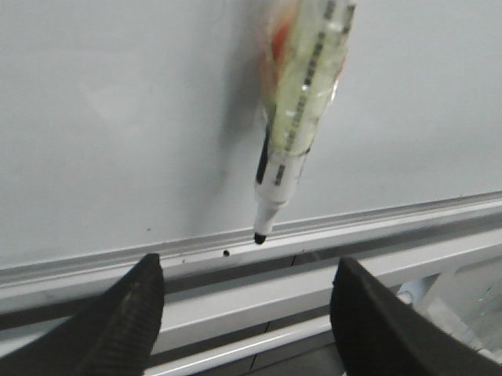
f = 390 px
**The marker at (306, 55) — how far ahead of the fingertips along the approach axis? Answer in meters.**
0.007 meters.

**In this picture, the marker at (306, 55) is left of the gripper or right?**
Right.

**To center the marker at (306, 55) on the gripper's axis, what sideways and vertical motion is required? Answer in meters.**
Right 0.015 meters / up 0.065 meters.

